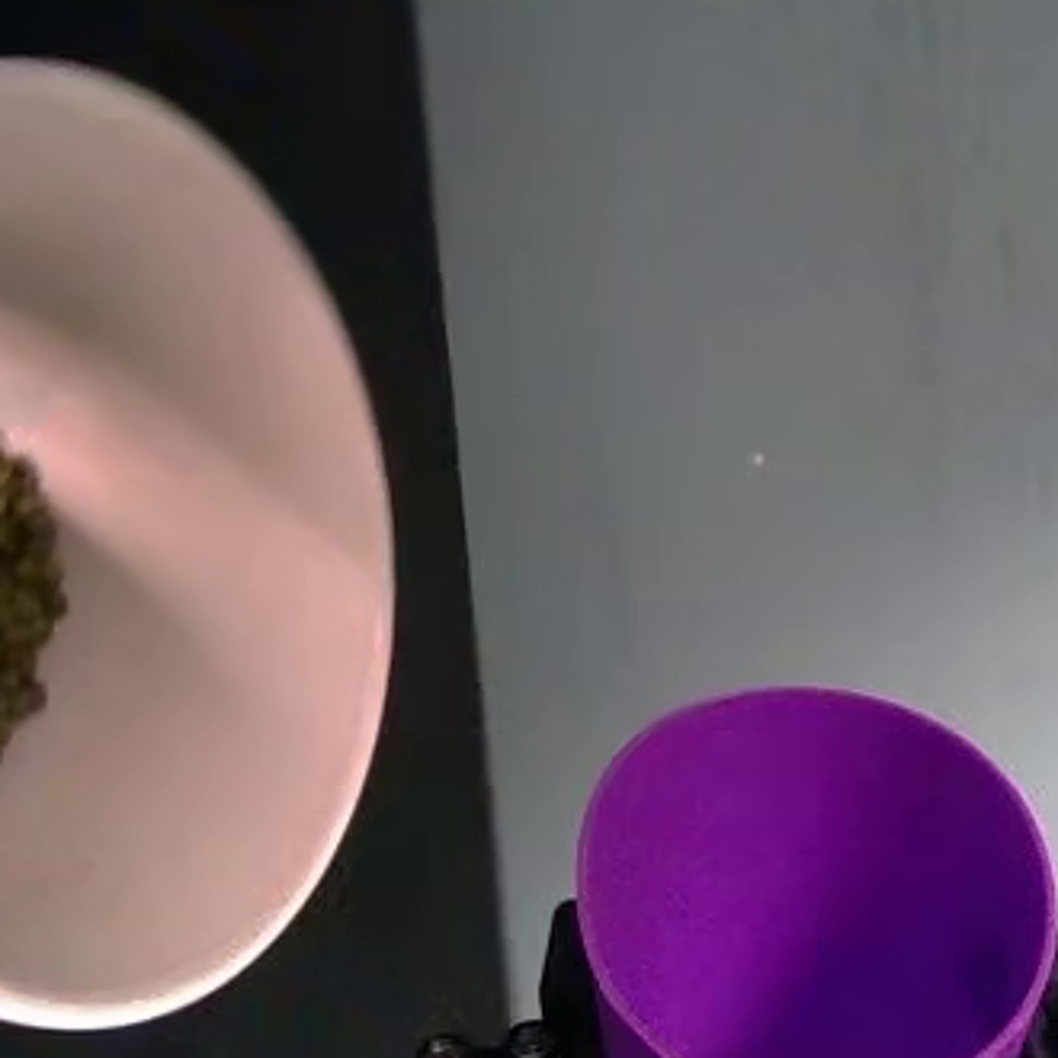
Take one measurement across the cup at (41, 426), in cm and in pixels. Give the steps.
True span ≈ 12.4 cm
Opposite edges: (41, 65), (41, 1024)
Apparent span = 1024 - 65 = 959 px
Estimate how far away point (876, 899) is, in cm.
16.3
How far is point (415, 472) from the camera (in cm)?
41.4
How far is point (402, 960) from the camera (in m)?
0.38
